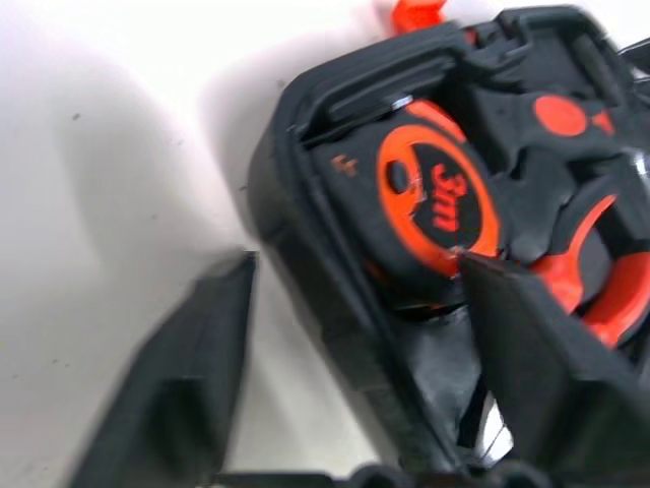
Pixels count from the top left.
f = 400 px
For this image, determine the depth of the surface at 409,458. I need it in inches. roughly 3.9 in
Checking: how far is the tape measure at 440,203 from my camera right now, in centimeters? roughly 11.3 cm
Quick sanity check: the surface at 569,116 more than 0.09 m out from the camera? yes
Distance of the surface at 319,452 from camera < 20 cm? yes
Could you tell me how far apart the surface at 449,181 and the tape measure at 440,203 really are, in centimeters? roughly 0.9 cm
